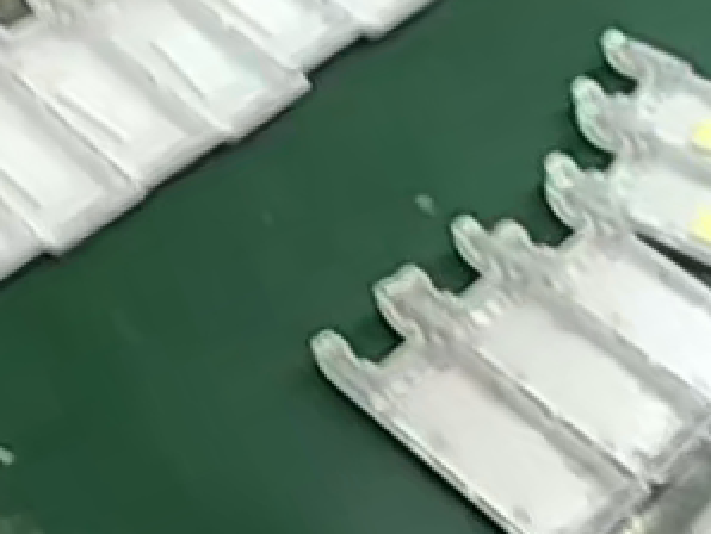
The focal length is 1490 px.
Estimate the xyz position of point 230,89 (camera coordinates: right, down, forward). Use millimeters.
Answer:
(-46, -66, 547)

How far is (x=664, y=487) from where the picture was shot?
46.5cm

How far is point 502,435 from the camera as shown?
47.8cm

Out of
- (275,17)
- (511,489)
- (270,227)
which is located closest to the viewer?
(511,489)

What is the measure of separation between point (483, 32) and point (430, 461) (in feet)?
0.630

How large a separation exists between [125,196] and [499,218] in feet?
0.427

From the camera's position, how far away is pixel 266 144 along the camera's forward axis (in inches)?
21.26

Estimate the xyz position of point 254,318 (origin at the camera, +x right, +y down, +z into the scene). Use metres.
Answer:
(-0.034, 0.017, 0.497)

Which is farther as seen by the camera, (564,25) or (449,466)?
(564,25)

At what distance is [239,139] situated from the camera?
53.4 cm

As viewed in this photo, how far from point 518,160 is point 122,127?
143 mm

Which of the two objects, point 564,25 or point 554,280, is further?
point 564,25

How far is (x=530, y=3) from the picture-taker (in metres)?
0.593

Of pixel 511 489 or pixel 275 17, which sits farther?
pixel 275 17

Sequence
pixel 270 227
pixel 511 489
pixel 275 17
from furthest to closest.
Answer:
pixel 275 17, pixel 270 227, pixel 511 489

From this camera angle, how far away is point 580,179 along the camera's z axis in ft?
1.755

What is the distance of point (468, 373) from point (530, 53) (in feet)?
0.496

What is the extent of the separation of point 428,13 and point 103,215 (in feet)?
0.536

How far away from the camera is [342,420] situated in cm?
48.2

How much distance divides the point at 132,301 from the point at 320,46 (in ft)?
0.433

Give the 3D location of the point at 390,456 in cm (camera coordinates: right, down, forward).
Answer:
(1.1, 6.0, 47.5)

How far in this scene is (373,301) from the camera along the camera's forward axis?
497 millimetres

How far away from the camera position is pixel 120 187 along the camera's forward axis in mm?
514
